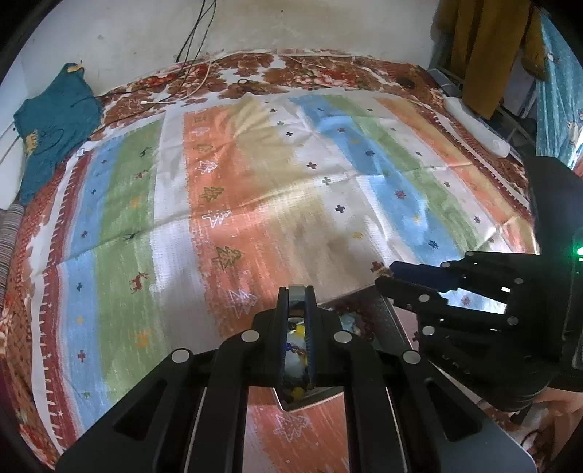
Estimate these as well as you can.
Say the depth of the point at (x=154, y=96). approx. 21.2 inches
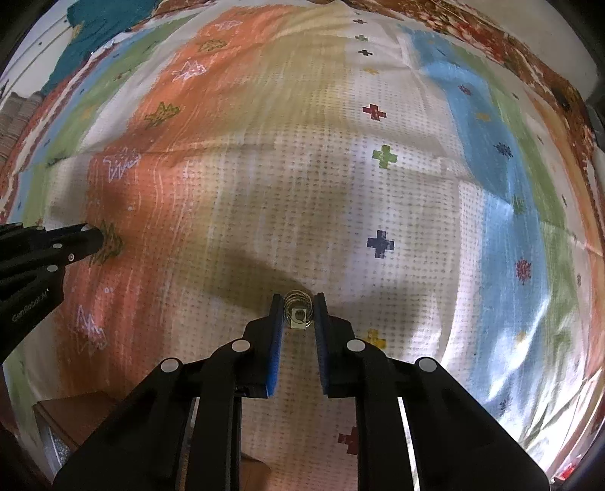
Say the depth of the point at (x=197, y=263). approx. 5.0 inches
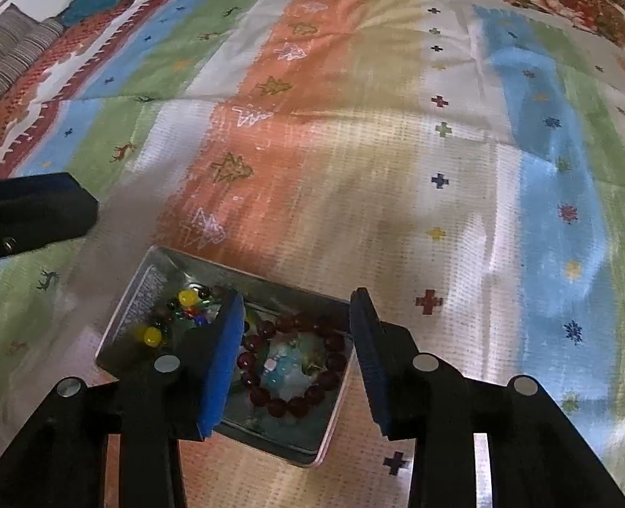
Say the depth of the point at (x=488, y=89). approx. 13.1 inches
